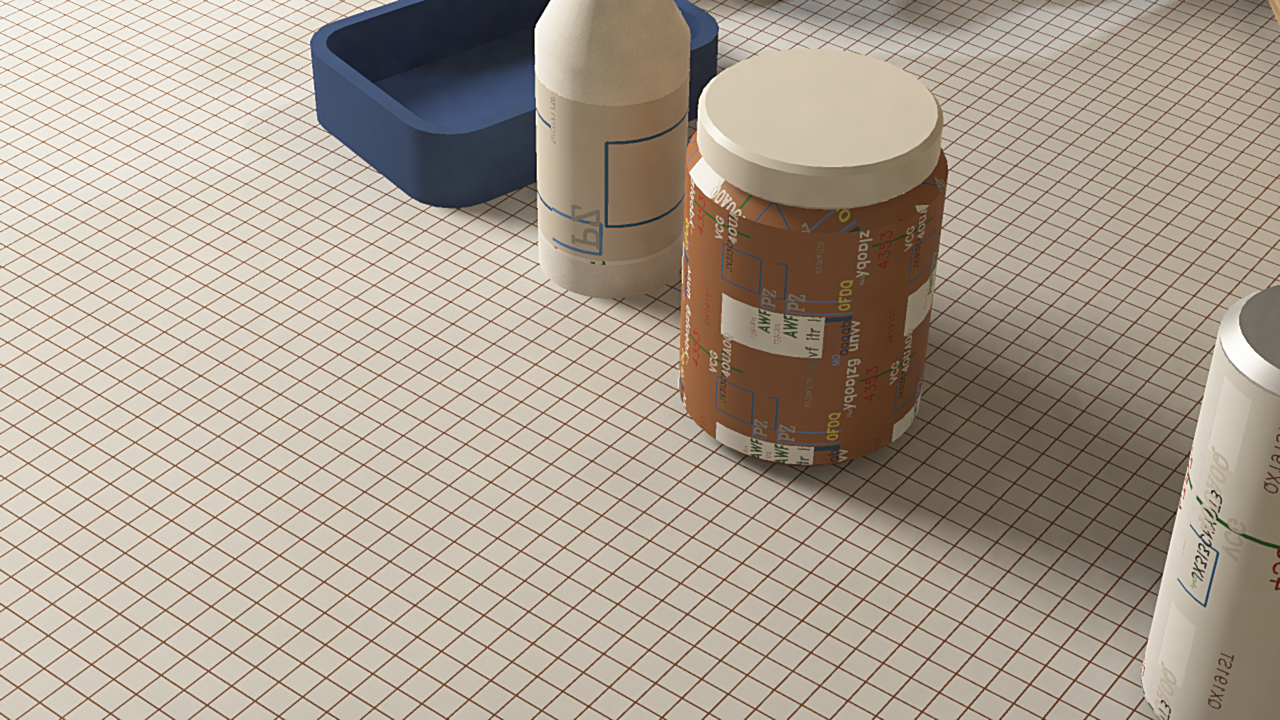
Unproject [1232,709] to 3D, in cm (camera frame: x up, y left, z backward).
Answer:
(-9.6, -16.3, -57.3)

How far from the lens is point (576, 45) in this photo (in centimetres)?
70.7

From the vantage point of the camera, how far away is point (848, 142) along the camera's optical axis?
24.76 inches

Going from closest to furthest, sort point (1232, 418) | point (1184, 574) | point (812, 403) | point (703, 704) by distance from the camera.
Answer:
point (1232, 418) → point (1184, 574) → point (703, 704) → point (812, 403)

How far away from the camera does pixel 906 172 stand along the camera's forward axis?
62.6 centimetres

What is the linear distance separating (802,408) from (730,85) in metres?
0.105

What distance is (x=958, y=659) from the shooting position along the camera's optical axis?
0.619 m

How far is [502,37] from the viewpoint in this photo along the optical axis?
91.3 centimetres

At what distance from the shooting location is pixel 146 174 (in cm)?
82.6

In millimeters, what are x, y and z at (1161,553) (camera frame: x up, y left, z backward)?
(-61, -165, -658)

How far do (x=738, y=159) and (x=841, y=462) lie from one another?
0.119 m

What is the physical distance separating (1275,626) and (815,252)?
0.569ft

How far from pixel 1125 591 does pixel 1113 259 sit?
0.184 metres

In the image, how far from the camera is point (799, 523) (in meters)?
0.667

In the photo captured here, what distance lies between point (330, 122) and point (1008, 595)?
0.359 m

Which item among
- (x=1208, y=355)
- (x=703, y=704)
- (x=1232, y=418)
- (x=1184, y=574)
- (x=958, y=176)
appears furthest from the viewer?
(x=958, y=176)

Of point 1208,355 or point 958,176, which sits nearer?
point 1208,355

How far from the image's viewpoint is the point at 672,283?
0.772 meters

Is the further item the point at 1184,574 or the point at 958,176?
the point at 958,176

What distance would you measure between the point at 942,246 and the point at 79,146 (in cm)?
34.8

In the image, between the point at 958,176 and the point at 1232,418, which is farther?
the point at 958,176

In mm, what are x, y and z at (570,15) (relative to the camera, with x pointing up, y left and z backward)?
(117, 24, -708)

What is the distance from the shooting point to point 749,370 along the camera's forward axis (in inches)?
26.13
